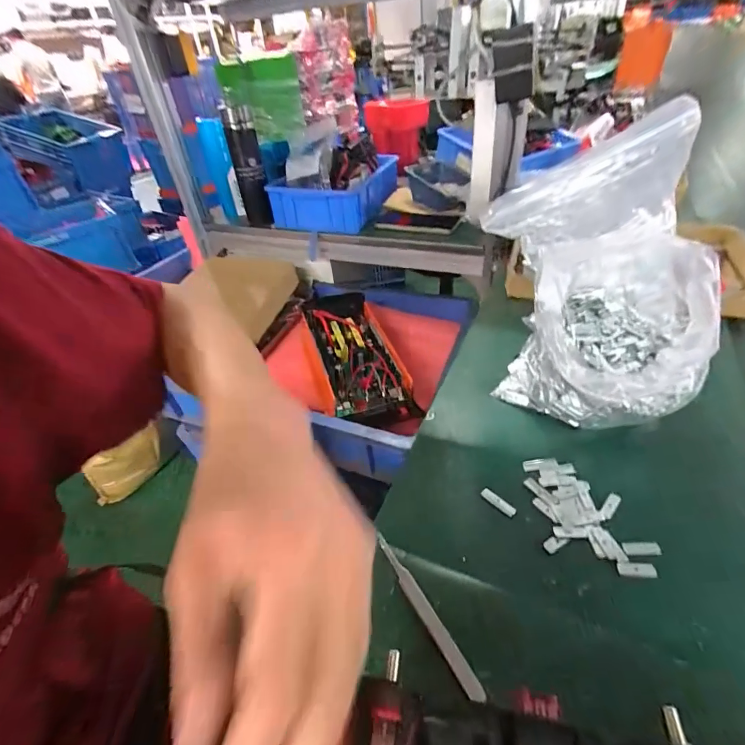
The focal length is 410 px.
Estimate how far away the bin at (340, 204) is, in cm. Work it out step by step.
Opposite edges: (273, 220), (397, 186)
Physical size ≈ 28.7 cm
Size in the image = √((397 - 273)² + (220 - 186)²) = 129 px
Distance = focal length · physical size / size in the image = 410 · 28.7 / 129 = 91.2 cm
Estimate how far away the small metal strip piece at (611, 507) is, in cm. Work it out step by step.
Opposite edges: (617, 494), (602, 520)
Physical size ≈ 2.5 cm
Size in the image = √((617 - 602)² + (520 - 494)²) = 30 px
Distance = focal length · physical size / size in the image = 410 · 2.5 / 30 = 34.2 cm
